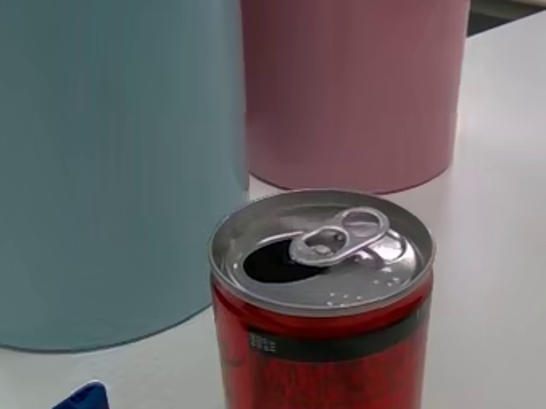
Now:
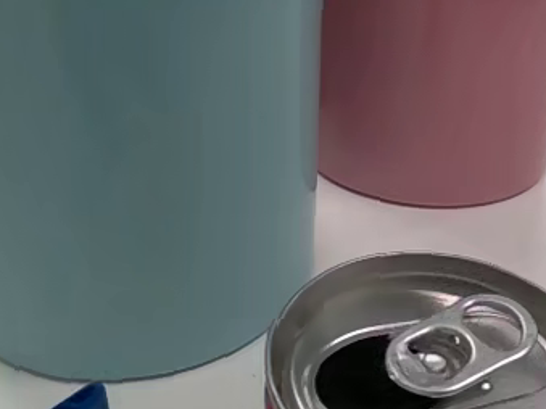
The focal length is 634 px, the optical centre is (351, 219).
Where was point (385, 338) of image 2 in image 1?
[289, 240]
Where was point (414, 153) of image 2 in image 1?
[333, 150]
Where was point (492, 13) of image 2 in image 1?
[387, 26]
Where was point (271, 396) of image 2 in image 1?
[212, 271]
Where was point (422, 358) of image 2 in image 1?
[314, 247]
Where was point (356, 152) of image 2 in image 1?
[283, 152]
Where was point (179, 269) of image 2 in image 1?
[134, 246]
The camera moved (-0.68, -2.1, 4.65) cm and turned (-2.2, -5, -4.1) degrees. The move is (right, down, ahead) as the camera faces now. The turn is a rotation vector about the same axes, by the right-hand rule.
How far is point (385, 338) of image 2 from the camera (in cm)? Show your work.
In image 1: (289, 240)
Lens distortion: small
Corrected for the turn = (289, 240) rotated by (2.2, 5, 4.1) degrees = (344, 213)
Parallax in y = 213 - 338 = -125 px
Pixels from centre = 213 - 219 = -6 px
Depth = (focal length * move down - pixels from centre * move ahead) / parallax = (634 * (-2.1) - (-6) * 4.65) / (-125) = (-1331.4 - (-27.9)) / (-125) = -1303.5 / (-125) = 10.4 cm
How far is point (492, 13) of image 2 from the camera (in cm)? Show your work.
In image 1: (387, 26)
Lens distortion: small
Corrected for the turn = (387, 26) rotated by (2.2, 5, 4.1) degrees = (459, 2)
Parallax in x = 459 - 492 = -33 px
Pixels from centre = 459 - 351 = 108 px
Depth = (focal length * move right - pixels from centre * move ahead) / parallax = (634 * (-0.68) - 108 * 4.65) / (-33) = (-431.12 - 502.2) / (-33) = -933.32 / (-33) = 28.3 cm
